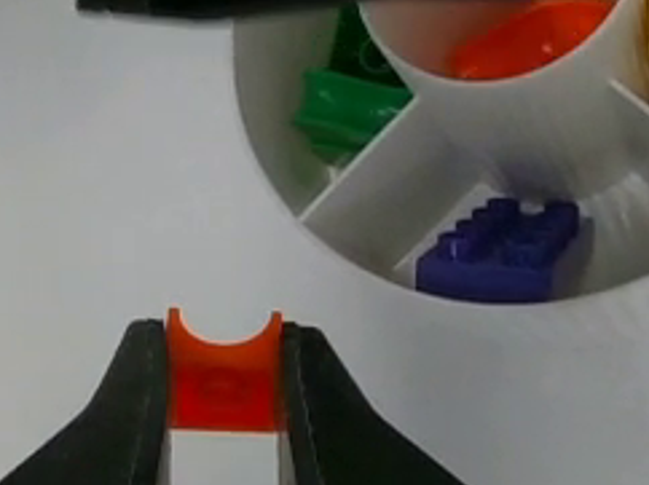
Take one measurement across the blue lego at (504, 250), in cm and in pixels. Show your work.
Actual span ≈ 3.3 cm
Edge pixels: (430, 250), (567, 250)
Span in pixels = 567 − 430 = 137 px
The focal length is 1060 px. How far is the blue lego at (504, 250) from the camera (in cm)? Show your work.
Distance from the camera = focal length × actual span / span in pixels = 1060 × 3.3 / 137 = 25.5 cm
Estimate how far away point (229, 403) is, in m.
0.141
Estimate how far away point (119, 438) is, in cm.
10.2
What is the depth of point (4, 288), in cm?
40.3
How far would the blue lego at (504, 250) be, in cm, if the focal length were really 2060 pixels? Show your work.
Distance from the camera = focal length × actual span / span in pixels = 2060 × 3.3 / 137 = 49.6 cm
